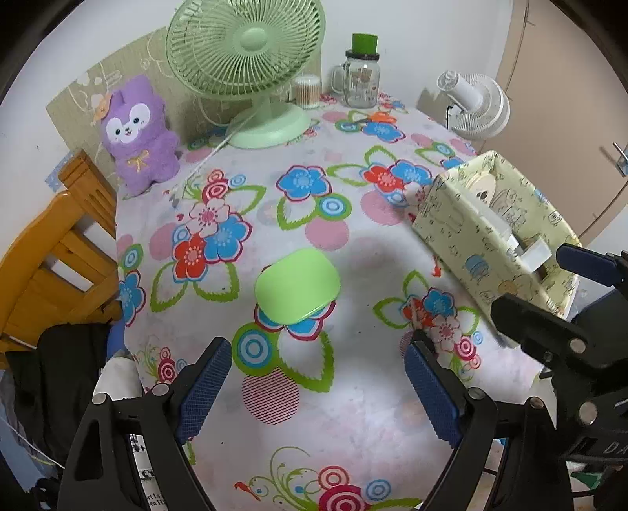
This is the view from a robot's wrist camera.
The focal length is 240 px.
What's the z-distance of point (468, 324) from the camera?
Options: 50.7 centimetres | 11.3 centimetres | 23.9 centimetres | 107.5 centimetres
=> 23.9 centimetres
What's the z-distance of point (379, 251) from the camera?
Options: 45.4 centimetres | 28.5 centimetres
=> 28.5 centimetres
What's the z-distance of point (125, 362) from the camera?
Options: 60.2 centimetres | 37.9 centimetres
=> 37.9 centimetres
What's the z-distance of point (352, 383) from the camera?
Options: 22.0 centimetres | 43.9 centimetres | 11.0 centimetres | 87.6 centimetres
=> 22.0 centimetres
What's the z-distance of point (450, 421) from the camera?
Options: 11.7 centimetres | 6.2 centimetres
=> 6.2 centimetres
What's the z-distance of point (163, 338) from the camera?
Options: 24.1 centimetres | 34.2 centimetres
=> 24.1 centimetres
